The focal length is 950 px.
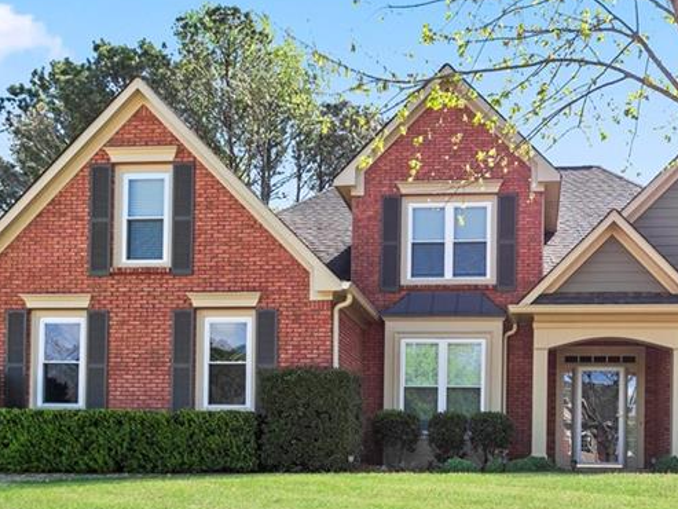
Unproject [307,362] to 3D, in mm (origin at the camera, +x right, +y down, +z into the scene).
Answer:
(-504, 1786, 15837)

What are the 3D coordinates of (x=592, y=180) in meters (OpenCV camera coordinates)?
(5.91, -1.74, 21.85)

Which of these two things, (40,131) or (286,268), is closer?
(286,268)

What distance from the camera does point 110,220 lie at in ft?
56.6

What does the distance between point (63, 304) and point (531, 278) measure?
8249 mm

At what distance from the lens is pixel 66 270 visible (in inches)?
683

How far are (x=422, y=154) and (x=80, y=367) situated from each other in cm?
716

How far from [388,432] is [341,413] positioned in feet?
7.88

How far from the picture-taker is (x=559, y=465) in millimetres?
16726

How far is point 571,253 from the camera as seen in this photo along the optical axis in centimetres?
1627

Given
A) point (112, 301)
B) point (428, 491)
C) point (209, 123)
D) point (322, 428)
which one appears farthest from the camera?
point (209, 123)

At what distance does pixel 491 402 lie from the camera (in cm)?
1671

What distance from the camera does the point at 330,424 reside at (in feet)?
46.5

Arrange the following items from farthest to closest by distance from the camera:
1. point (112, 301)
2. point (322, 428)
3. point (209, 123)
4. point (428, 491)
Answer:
point (209, 123) > point (112, 301) > point (322, 428) > point (428, 491)

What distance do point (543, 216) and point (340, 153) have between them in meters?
18.1

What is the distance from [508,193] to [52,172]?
797 cm

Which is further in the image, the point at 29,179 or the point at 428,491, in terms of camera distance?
the point at 29,179

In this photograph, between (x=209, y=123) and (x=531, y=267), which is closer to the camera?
(x=531, y=267)

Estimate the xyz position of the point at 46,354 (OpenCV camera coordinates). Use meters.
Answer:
(-5.03, 1.76, 17.34)

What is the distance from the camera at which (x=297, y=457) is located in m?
14.2

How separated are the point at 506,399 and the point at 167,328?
20.2ft

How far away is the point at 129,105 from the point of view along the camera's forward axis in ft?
56.8

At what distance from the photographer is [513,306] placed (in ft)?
53.7
